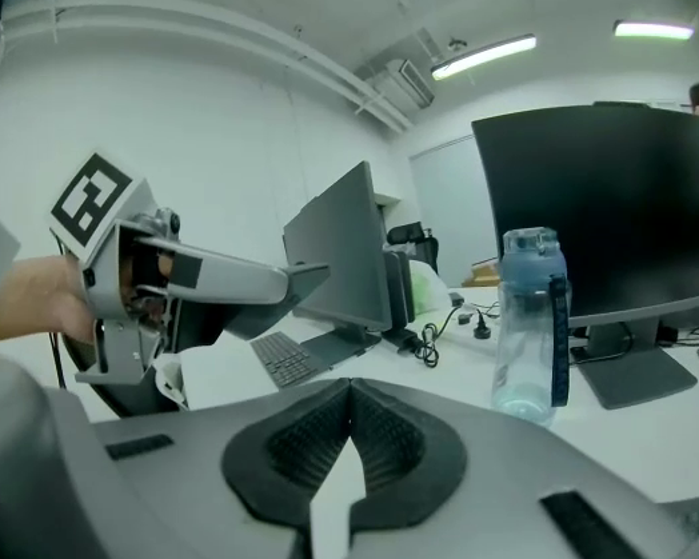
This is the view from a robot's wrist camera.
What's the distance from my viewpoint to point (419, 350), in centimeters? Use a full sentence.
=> The depth of point (419, 350) is 47.5 centimeters.
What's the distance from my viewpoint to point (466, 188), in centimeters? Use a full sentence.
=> The depth of point (466, 188) is 224.3 centimeters.
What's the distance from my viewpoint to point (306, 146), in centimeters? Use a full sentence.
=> The depth of point (306, 146) is 167.3 centimeters.
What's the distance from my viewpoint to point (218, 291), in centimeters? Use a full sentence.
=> The depth of point (218, 291) is 11.2 centimeters.
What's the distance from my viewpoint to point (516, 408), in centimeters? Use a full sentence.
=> The depth of point (516, 408) is 16.6 centimeters.
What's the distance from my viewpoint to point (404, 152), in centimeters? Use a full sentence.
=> The depth of point (404, 152) is 265.5 centimeters.
